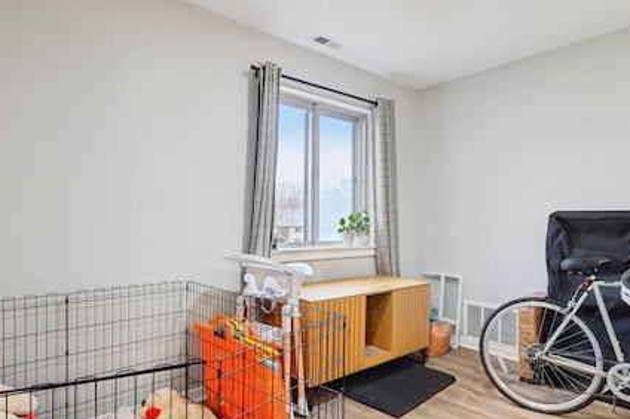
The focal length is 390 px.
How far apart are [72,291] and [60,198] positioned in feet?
1.65

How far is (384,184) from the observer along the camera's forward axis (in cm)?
345

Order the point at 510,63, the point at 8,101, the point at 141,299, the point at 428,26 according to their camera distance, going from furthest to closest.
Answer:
the point at 510,63, the point at 428,26, the point at 141,299, the point at 8,101

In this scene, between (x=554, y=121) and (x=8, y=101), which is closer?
(x=8, y=101)

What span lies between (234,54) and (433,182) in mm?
2268

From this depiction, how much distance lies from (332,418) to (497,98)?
2932 millimetres

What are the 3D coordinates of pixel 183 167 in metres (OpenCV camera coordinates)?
(-0.84, -0.27, 2.47)

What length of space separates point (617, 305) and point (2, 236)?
354 cm

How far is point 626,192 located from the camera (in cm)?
269

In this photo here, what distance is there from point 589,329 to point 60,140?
324 cm

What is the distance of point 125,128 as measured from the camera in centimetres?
226

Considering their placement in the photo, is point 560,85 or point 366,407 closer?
point 366,407

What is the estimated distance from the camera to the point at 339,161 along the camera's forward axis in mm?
3656

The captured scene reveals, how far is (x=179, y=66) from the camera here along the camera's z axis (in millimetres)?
2477

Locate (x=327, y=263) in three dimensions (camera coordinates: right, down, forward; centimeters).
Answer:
(11, 46, 321)

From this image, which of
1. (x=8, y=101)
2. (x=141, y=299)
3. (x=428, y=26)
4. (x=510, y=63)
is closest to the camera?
(x=8, y=101)

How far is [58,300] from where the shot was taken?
2031 mm

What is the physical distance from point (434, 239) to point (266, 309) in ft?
6.74

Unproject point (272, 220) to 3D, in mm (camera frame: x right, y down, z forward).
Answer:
(-299, 84, 2741)

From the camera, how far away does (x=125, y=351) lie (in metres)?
2.22

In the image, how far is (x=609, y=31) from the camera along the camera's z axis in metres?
2.78

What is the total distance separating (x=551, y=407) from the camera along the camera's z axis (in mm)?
2312

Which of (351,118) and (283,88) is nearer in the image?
(283,88)
